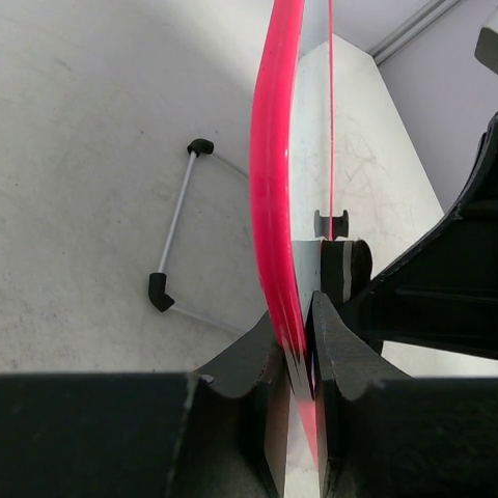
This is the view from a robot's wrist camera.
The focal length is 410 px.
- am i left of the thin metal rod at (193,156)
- No.
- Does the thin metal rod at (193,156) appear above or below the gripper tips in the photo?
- Above.
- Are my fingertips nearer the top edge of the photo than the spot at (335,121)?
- No.
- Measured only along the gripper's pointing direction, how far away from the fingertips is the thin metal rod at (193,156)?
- ~19.8 centimeters.
